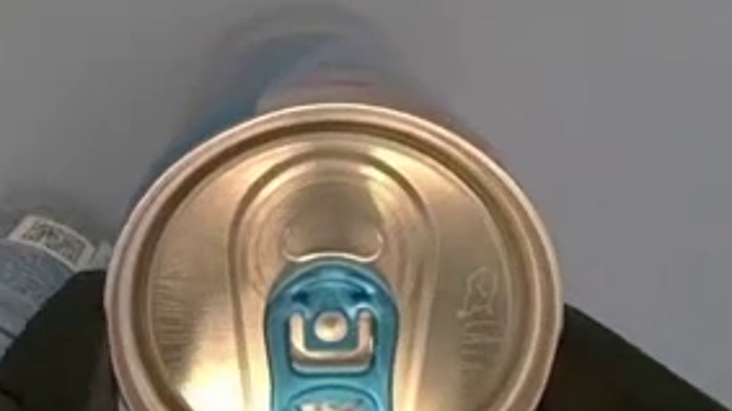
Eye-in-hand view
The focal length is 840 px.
measured depth of the surface at (x=34, y=215) (inches) ... 9.3
the surface at (x=200, y=21) distance from lens (inches) ... 9.0
nearer the camera, the surface at (x=247, y=151) or the surface at (x=399, y=14) ... surface at (x=247, y=151)
